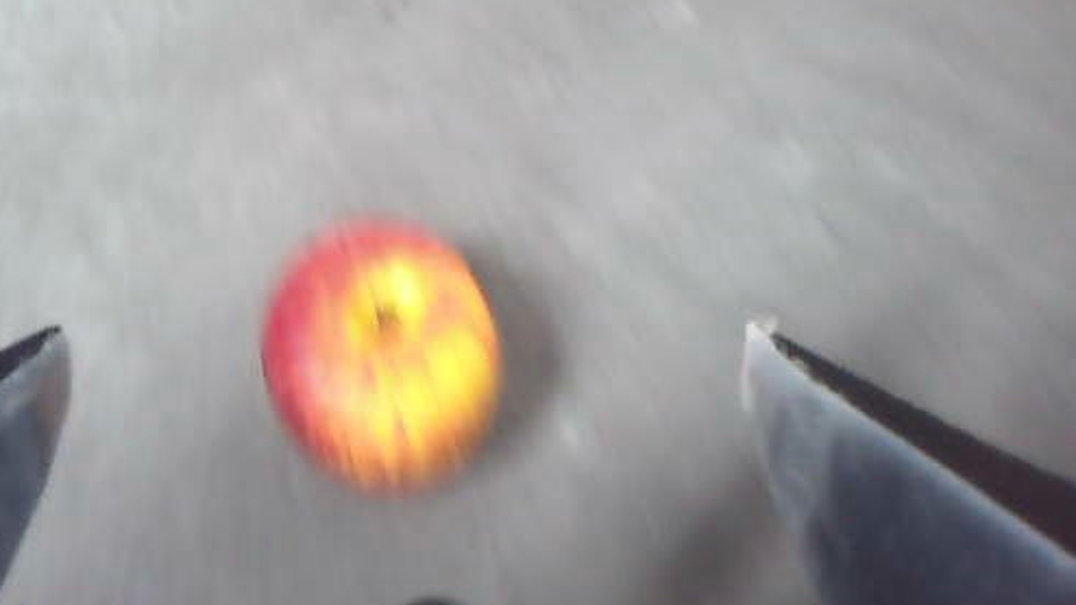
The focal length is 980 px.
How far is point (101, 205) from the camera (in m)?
0.389
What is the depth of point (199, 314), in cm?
36.0
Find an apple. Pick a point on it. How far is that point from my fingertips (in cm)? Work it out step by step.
Where the fingertips would meet: pixel (419, 353), depth ≈ 13.4 cm
Apple: pixel (382, 340), depth ≈ 27.1 cm
Ahead = object depth - fingertip depth = 27.1 - 13.4 = 13.7 cm
Right of the fingertips ≈ -1.0 cm
Down from the fingertips ≈ 2.3 cm
Total distance = √(ahead² + right² + down²) = √(13.7² + (-1.0)² + 2.3²) = 13.9 cm
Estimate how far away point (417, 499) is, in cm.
31.6
